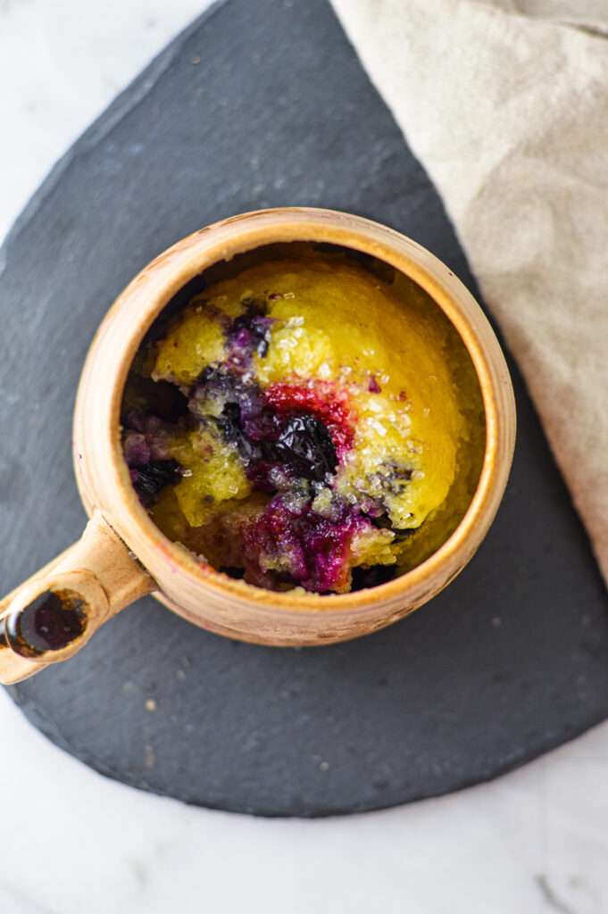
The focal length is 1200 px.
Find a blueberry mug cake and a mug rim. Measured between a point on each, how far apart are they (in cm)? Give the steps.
Blueberry mug cake: pixel (305, 420), depth ~ 25.6 cm
Mug rim: pixel (228, 248), depth ~ 23.8 cm
Difference in the image plane ~ 3.7 cm
Depth difference = 25.6 - 23.8 = 1.8 cm
Total distance = sqrt(difference in the image plane**2 + depth difference**2) = sqrt(3.7**2 + 1.8**2) = 4.1 cm
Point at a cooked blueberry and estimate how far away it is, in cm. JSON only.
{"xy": [304, 447], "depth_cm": 25.6}
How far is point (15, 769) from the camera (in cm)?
34.9
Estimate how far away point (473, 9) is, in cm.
32.0
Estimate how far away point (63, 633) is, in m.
0.232
